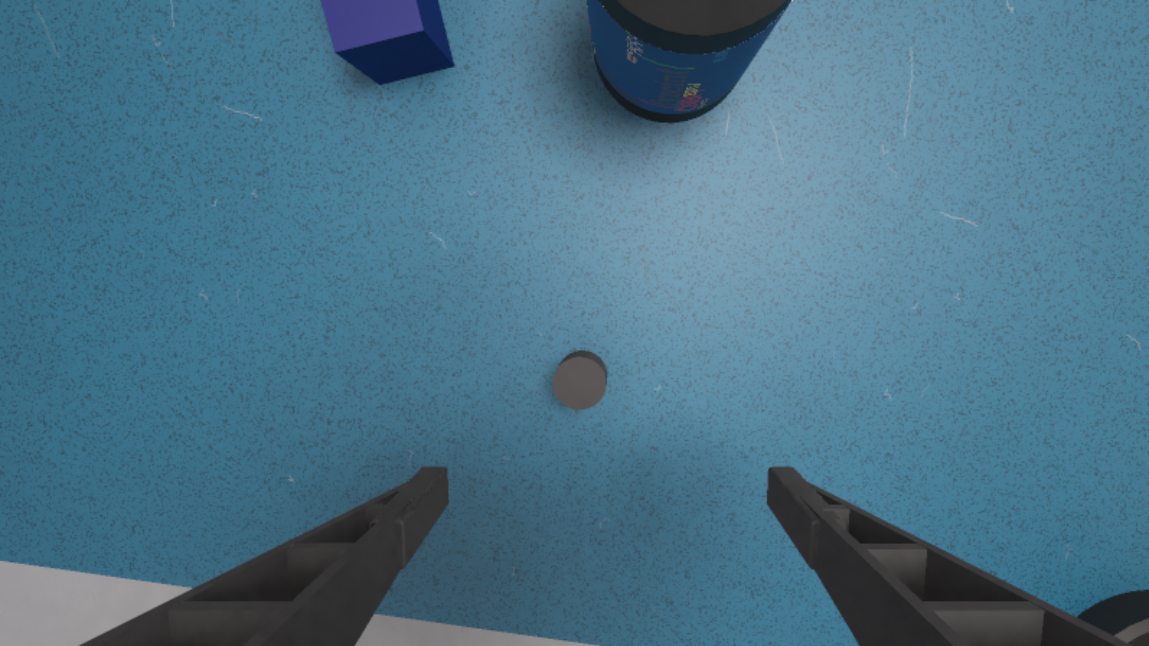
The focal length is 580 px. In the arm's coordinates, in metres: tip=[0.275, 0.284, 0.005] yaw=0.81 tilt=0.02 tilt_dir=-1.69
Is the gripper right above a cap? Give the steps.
Cap: at (580, 379)
Going straight down, the gripper lands at: (612, 403)
Offset right in the image ≈ -0.012 m
Offset up in the image ≈ 0.014 m
Image right, in the arm's axes = (cos(yaw), sin(yaw)) = (cos(0.81), sin(0.81)) = (0.689, 0.724)
Image up, in the arm's axes = (-sin(yaw), cos(yaw)) = (-0.724, 0.689)
Move = offset right × image right + offset up × image up = -0.012 × (0.689, 0.724) + 0.014 × (-0.724, 0.689) = (-0.018, 0.001) m
Target = tip + move = (0.275, 0.284) + (-0.018, 0.001) = (0.257, 0.285) m
Distance to move = √((-0.018)² + 0.001²) = 0.018 m
Lined up (within 0.02 m)? 0.018 < 0.02, so yes
